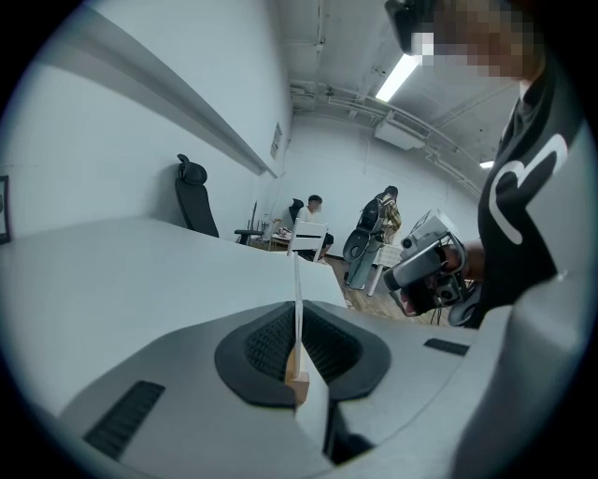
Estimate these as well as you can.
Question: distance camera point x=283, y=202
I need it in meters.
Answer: Point x=283, y=202 has a depth from the camera of 2.701 meters.

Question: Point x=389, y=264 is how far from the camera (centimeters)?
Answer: The camera is separated from point x=389, y=264 by 161.4 centimeters.

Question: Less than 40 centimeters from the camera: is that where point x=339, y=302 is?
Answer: yes

